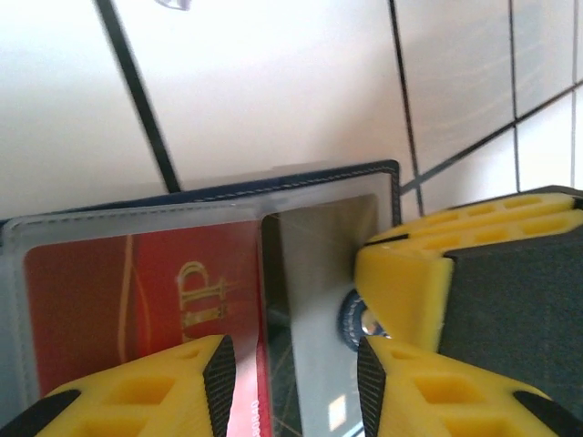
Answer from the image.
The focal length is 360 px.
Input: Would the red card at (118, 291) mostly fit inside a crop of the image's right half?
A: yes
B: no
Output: B
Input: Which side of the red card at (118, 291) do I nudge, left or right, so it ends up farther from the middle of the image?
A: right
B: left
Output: A
